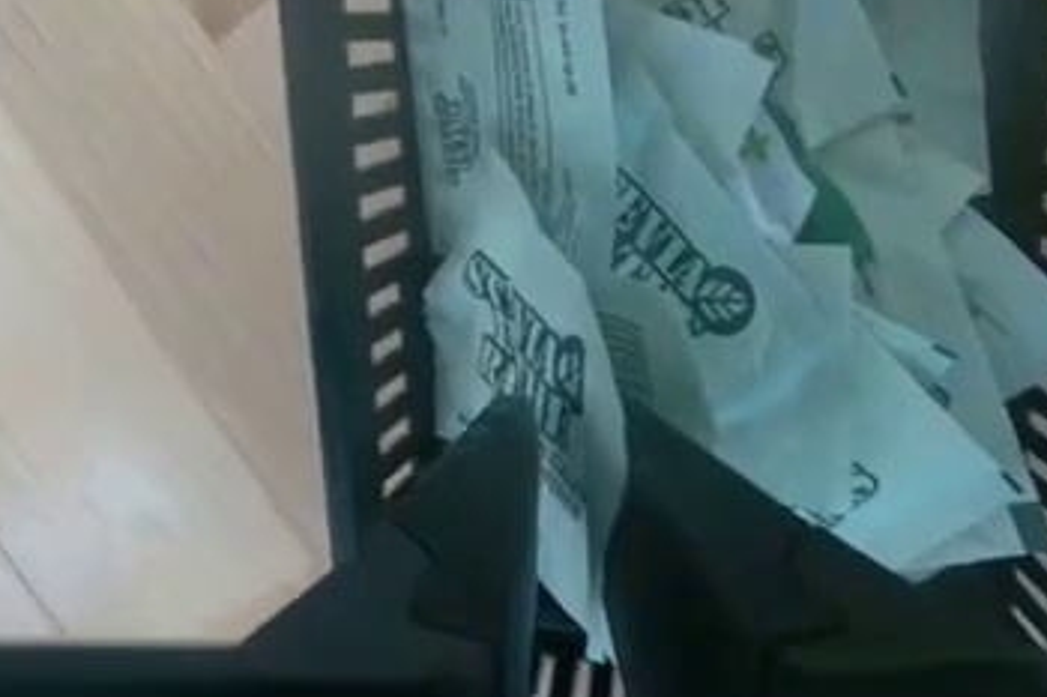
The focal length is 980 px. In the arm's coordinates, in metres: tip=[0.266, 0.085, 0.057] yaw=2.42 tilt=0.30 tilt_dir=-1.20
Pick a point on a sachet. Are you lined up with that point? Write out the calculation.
Sachet: at (522, 348)
Where the gripper would land: (624, 294)
Gap right in the image: about -0.008 m
Gap up in the image: about 0.003 m
Image right, in the arm's axes = (cos(yaw), sin(yaw)) = (cos(2.42), sin(2.42)) = (-0.751, 0.661)
Image up, in the arm's axes = (-sin(yaw), cos(yaw)) = (-0.661, -0.751)
Move = gap right * image right + gap up * image up = -0.008 * (-0.751, 0.661) + 0.003 * (-0.661, -0.751) = (0.004, -0.008) m
New position = tip + move = (0.266, 0.085) + (0.004, -0.008) = (0.270, 0.077) m
Length of the move = sqrt(0.004^2 + (-0.008)^2) = 0.009 m
Lined up (within 0.02 m)? 0.009 < 0.02, so yes
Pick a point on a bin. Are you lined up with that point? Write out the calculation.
Bin: at (339, 186)
Where the gripper would land: (624, 294)
Gap right in the image: about -0.032 m
Gap up in the image: about 0.025 m
Image right, in the arm's axes = (cos(yaw), sin(yaw)) = (cos(2.42), sin(2.42)) = (-0.751, 0.661)
Image up, in the arm's axes = (-sin(yaw), cos(yaw)) = (-0.661, -0.751)
Move = gap right * image right + gap up * image up = -0.032 * (-0.751, 0.661) + 0.025 * (-0.661, -0.751) = (0.008, -0.040) m
New position = tip + move = (0.266, 0.085) + (0.008, -0.040) = (0.274, 0.045) m
Length of the move = sqrt(0.008^2 + (-0.040)^2) = 0.041 m
Lined up (within 0.02 m)? 0.041 >= 0.02, so no
